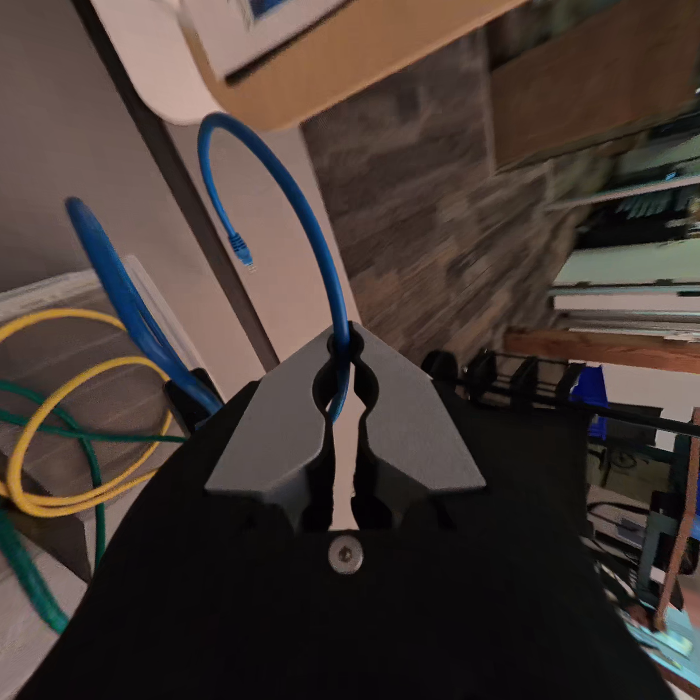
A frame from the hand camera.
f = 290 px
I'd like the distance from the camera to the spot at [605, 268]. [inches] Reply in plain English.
The camera is separated from the spot at [605, 268] by 131.9 in.
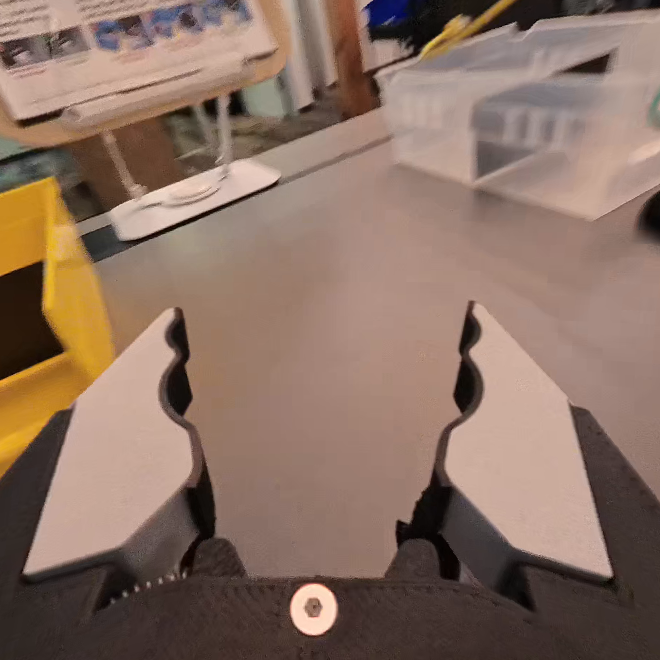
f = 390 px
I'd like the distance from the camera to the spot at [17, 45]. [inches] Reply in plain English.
The camera is separated from the spot at [17, 45] by 14.6 in.
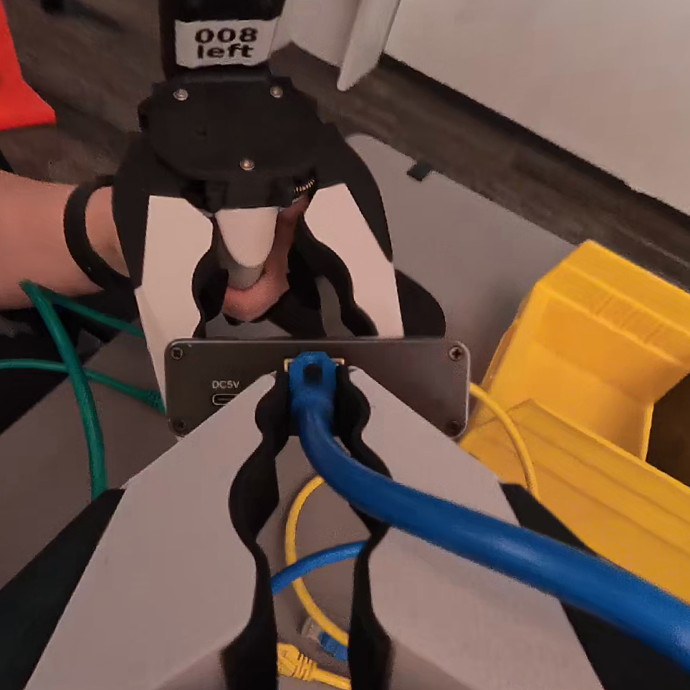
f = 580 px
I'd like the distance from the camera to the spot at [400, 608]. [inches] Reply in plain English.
The camera is separated from the spot at [400, 608] by 2.8 in.
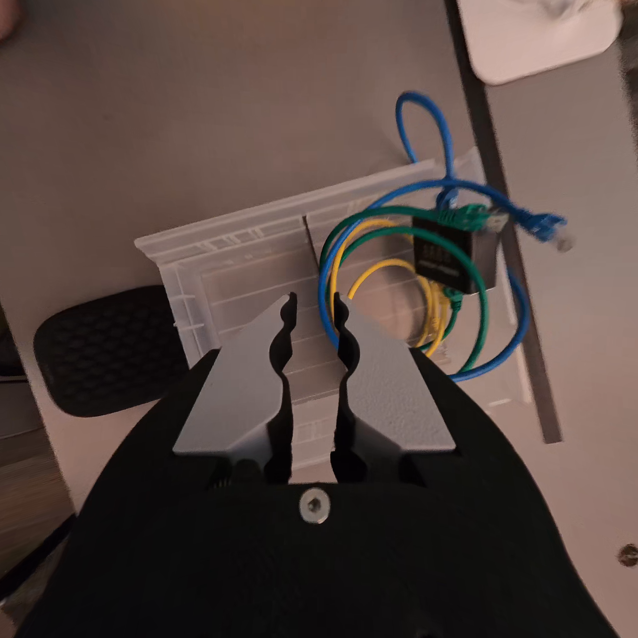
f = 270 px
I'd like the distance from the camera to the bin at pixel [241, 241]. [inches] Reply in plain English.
The camera is separated from the bin at pixel [241, 241] by 10.1 in.
